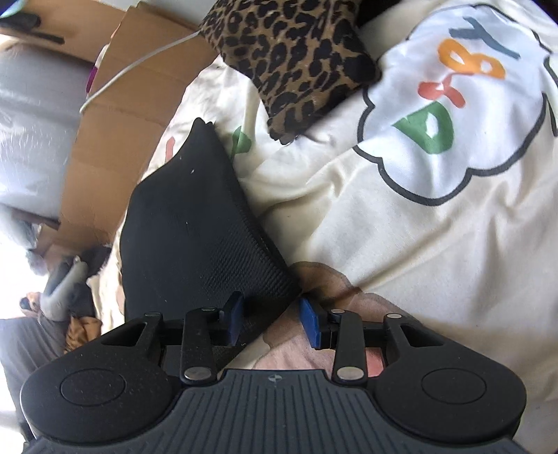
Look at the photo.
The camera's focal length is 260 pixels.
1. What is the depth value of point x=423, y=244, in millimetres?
around 116 mm
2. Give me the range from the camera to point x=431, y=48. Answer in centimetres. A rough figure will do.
around 11 cm
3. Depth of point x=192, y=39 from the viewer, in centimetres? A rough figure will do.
around 35 cm
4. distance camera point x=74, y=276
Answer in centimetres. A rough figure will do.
around 68 cm
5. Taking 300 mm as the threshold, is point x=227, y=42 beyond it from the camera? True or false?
false
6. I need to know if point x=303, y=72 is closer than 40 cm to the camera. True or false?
true
